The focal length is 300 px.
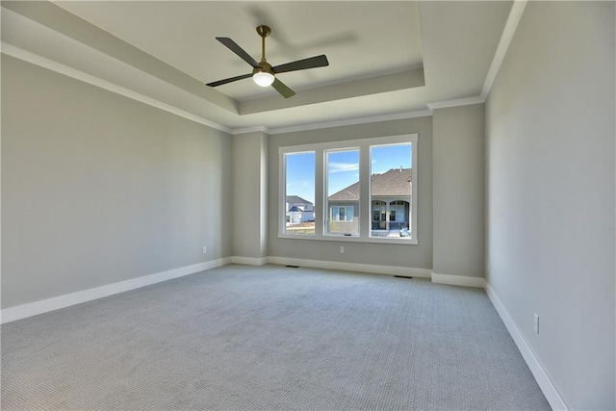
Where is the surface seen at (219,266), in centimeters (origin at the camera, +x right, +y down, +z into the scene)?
(-171, 118, 574)

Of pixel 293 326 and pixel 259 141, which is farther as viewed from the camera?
pixel 259 141

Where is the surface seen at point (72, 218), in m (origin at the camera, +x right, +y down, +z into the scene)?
(-2.77, 0.16, 3.48)

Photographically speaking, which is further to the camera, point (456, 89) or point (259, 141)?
point (259, 141)

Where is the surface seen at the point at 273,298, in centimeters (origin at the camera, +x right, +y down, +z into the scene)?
(-43, 117, 371)

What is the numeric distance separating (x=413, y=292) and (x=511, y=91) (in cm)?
259

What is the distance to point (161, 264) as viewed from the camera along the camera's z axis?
4.59 m

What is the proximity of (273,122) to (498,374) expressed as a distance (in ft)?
16.0

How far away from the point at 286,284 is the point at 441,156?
3046 mm

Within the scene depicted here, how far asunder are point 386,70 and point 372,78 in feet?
0.78

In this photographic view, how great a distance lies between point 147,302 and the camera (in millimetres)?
3539

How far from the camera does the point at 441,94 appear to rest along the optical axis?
416 centimetres

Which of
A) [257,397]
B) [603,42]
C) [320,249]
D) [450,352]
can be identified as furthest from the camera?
[320,249]

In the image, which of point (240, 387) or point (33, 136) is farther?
point (33, 136)

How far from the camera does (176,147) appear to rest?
16.0ft

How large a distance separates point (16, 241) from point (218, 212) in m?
3.04

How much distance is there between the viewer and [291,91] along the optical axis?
354 cm

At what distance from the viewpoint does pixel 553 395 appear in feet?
5.48

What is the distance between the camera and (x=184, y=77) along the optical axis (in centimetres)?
407

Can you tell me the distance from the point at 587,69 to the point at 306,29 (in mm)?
2455

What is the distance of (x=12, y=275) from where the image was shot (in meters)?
2.97

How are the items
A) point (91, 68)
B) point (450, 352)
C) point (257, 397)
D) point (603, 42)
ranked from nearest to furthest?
point (603, 42)
point (257, 397)
point (450, 352)
point (91, 68)

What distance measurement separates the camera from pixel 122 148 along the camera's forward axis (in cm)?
404
